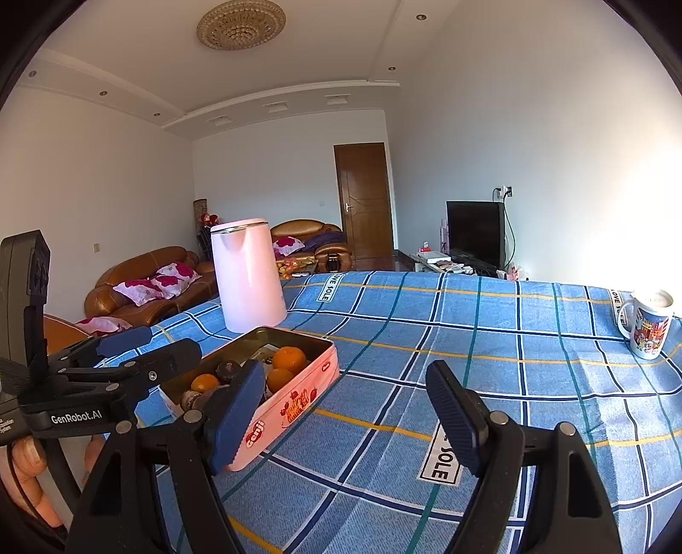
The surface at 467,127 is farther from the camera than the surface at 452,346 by 132.2 cm.
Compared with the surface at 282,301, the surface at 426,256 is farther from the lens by 177.1 cm.
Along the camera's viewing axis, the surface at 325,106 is 354.4 cm out.
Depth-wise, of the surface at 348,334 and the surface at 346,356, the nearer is the surface at 346,356.
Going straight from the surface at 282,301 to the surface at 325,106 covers 434.7 cm.
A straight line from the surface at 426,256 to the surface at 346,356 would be 211.7 cm long.
